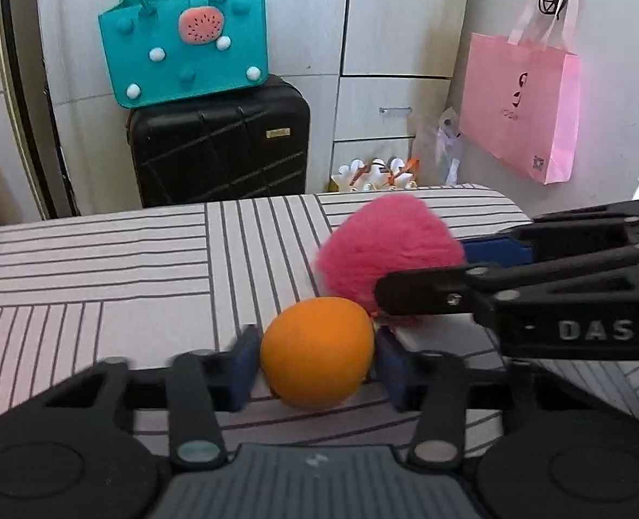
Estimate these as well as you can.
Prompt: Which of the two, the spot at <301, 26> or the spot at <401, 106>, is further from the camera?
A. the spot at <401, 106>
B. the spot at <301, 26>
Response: A

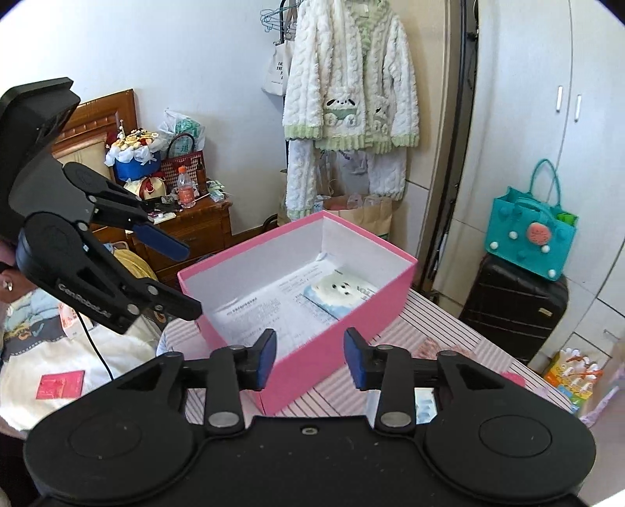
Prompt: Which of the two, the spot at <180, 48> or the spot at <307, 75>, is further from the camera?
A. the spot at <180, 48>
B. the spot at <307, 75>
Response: A

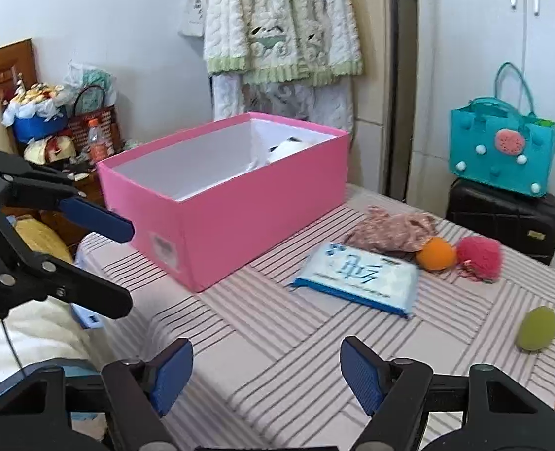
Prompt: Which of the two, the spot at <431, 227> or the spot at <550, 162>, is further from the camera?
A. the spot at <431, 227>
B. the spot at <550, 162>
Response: B

